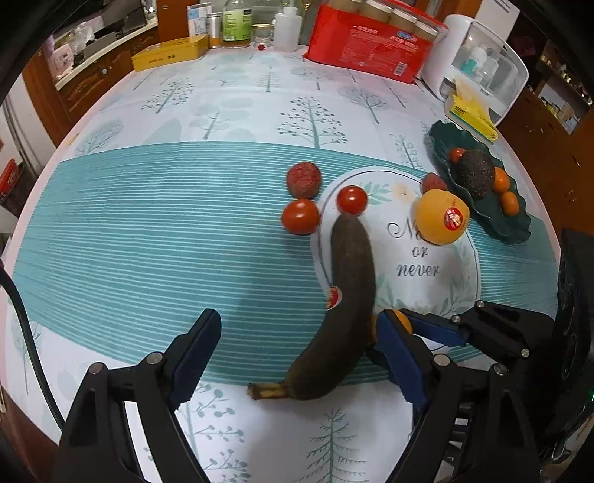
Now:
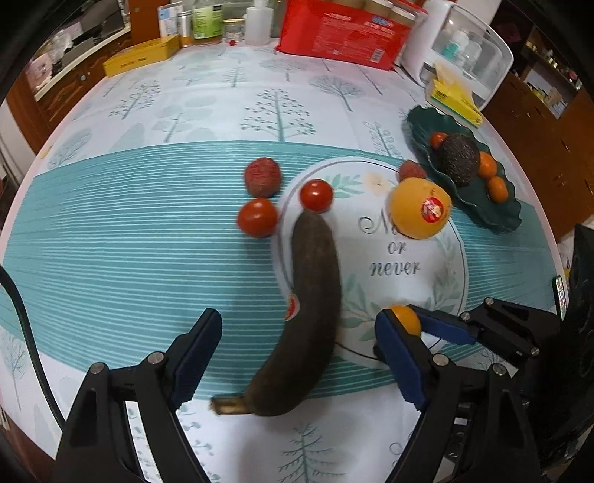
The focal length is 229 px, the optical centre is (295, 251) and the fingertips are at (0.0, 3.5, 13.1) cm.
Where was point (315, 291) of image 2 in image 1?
[355, 285]
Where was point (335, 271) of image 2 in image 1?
[371, 268]
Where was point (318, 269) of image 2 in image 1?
[358, 265]
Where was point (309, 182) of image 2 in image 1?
[346, 187]
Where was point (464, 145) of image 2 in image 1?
[481, 161]
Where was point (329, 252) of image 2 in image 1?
[366, 251]
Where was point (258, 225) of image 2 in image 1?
[301, 223]
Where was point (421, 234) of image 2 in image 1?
[443, 241]
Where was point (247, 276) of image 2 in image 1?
[289, 269]
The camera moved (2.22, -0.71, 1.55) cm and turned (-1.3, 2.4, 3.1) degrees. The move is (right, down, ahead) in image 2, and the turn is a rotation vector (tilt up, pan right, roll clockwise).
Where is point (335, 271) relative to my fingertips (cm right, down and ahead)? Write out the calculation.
Match in image 1: (371, 268)
Lens distortion: too large to triangulate
Estimated depth ≈ 13.6 cm
Right of the camera = (x − centre x) × depth / focal length = (335 − 295) × 13.6 / 229 = 2.4 cm
Down from the camera = (y − centre y) × depth / focal length = (271 − 251) × 13.6 / 229 = 1.2 cm
Offset = (right, down, depth) − fingertips = (2.4, 1.2, 13.6) − (0.0, 3.5, 13.1) = (2.4, -2.3, 0.5) cm
Between the fingers? no
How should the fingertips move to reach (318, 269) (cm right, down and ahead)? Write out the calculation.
Match in image 1: (358, 265)
Lens distortion: small
With the camera's turn undone = (358, 265) rotated by (1.3, -2.4, -3.1) degrees = (348, 257)
Disparity in x = 348 − 318 = 30 px
Pixels from centre = 348 − 295 = 53 px
Depth = (focal length × move right − pixels from centre × move ahead) / disparity = (229 × 2.22 − 53 × 1.55) / 30 = (508.38 − 82.15) / 30 = 426.23 / 30 = 14.2 cm
Right of the camera = (x − centre x) × depth / focal length = (318 − 295) × 14.2 / 229 = 1.4 cm
Down from the camera = (y − centre y) × depth / focal length = (269 − 251) × 14.2 / 229 = 1.1 cm
Offset = (right, down, depth) − fingertips = (1.4, 1.1, 14.2) − (0.0, 3.5, 13.1) = (1.4, -2.4, 1.1) cm
Between the fingers? no
